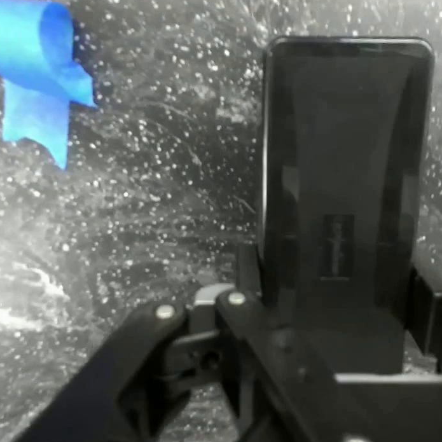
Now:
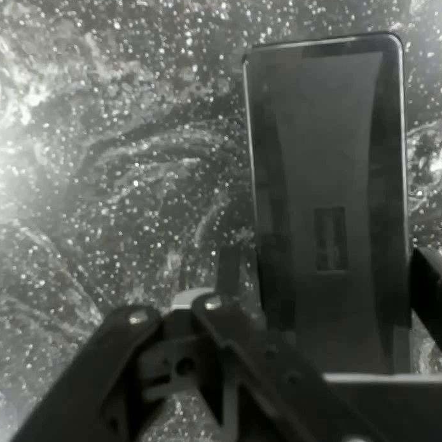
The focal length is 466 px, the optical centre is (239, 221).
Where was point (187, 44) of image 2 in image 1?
out of view
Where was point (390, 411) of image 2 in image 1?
on the gripper
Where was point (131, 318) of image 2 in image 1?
on the gripper
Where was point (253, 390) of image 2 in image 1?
on the gripper
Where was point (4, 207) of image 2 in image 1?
out of view
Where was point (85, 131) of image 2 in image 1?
out of view
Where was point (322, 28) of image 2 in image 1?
out of view
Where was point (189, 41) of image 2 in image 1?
out of view
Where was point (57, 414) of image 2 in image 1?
on the gripper
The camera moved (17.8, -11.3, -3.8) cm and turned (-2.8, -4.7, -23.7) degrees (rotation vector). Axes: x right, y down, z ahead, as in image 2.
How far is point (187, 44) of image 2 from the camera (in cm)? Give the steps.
Match in image 1: out of view, so can't triangulate
Estimated depth ≈ 16.9 cm
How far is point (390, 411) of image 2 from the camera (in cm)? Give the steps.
Match in image 1: it moves with the camera, so can't triangulate
Estimated depth ≈ 8.7 cm
